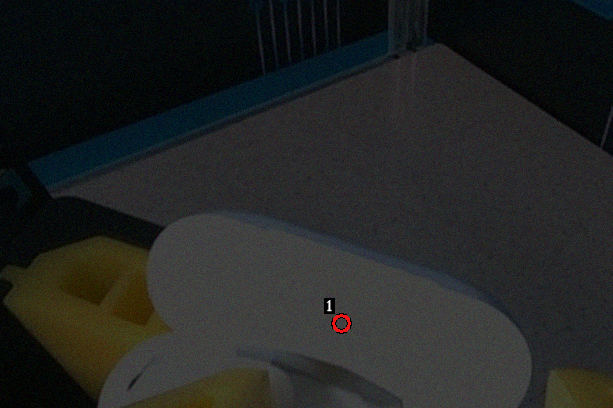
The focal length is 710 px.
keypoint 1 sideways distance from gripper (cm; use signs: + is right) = -1.0
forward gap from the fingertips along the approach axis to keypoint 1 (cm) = 1.5
